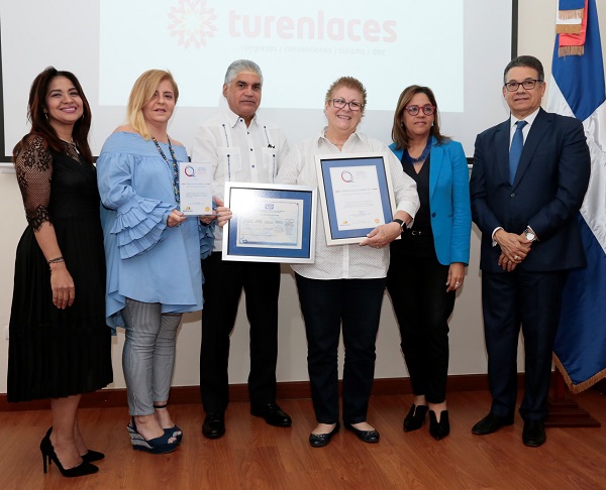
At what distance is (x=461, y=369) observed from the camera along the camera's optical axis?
3846 millimetres

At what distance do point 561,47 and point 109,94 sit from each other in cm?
253

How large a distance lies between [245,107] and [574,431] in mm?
2352

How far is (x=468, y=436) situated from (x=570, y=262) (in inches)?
38.9

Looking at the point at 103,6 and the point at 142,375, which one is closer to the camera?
the point at 142,375

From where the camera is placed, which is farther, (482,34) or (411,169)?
(482,34)

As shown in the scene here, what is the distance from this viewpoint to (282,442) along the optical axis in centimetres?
284

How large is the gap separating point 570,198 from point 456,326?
139 cm

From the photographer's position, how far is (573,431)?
2.99 metres

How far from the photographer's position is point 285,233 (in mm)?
2635

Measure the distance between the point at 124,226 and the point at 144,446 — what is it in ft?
3.46

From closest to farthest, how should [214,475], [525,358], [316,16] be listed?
[214,475] < [525,358] < [316,16]

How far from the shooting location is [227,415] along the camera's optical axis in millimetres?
3281

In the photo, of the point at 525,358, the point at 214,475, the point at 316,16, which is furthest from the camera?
the point at 316,16

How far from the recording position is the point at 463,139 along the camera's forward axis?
3.67m

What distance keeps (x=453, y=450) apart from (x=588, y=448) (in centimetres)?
65

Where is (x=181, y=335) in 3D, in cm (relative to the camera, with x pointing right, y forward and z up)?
(-75, 357, -56)

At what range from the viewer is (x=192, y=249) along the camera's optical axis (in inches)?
104

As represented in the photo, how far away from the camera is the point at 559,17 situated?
317 cm

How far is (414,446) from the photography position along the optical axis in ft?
9.07

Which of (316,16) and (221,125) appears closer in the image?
(221,125)

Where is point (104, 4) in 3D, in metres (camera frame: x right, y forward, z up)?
(-1.11, 3.25, 1.35)

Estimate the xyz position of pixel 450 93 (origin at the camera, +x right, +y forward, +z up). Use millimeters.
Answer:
(920, 3611, 945)
